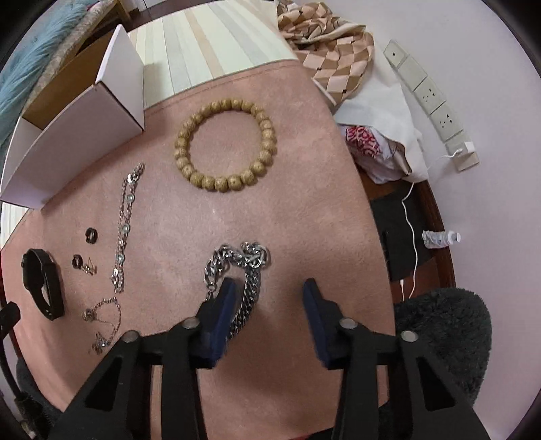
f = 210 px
What depth does the camera see pixel (x=333, y=264) at? Tell me briefly. Answer: The depth of pixel (x=333, y=264) is 0.130 metres.
Measure pixel (x=382, y=224) to pixel (x=362, y=328), straight line. Tell me briefly. Answer: Going straight from pixel (x=382, y=224) to pixel (x=362, y=328) covers 0.582 metres.
how far away is pixel (x=161, y=79) from pixel (x=333, y=264)
Tell me briefly. Answer: Taking depth into account, pixel (x=333, y=264) and pixel (x=161, y=79) are 0.229 metres apart.
How far off is pixel (x=262, y=206) from pixel (x=332, y=167)? Tell me briefly. Answer: Taking depth into account, pixel (x=332, y=167) and pixel (x=262, y=206) are 0.057 metres apart.
is pixel (x=262, y=206) more distant from the lens than pixel (x=412, y=106) Answer: No.
Please tell me the depth of pixel (x=161, y=79) as seen from the camera. Tell me briefly. Answer: From the viewpoint of this photo, pixel (x=161, y=79) is 0.147 metres away.
